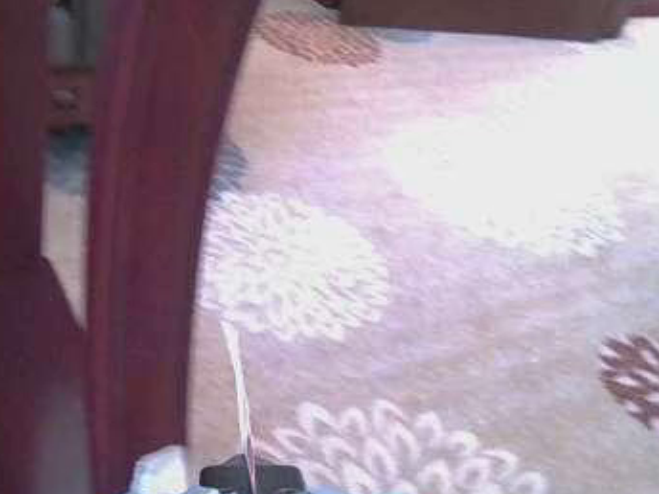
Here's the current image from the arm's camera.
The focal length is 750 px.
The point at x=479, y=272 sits 1.2 m from the camera.
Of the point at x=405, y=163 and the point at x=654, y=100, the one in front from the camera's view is the point at x=405, y=163.
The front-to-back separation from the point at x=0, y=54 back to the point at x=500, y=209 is 0.7 m.
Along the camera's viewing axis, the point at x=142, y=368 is 0.5 m out.
